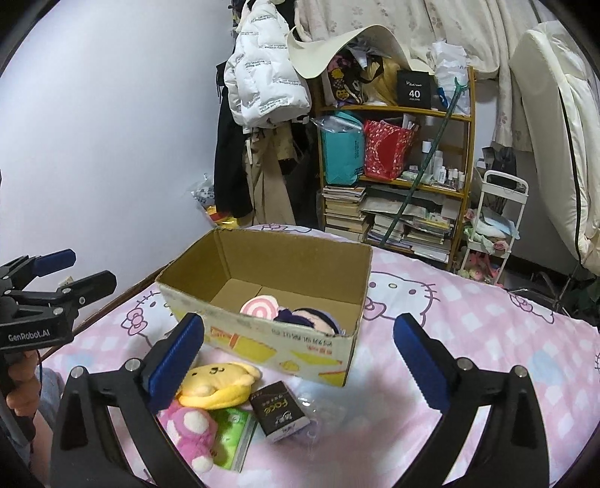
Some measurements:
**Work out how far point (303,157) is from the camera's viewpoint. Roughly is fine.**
about 1.15 metres

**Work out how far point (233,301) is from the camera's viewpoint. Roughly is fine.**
about 0.36 metres

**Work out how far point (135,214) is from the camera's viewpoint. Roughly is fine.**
about 0.93 metres

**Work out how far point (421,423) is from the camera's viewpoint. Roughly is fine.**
about 0.18 metres

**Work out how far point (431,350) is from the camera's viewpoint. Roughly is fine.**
about 0.07 metres

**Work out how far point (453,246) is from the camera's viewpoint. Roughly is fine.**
about 0.90 metres

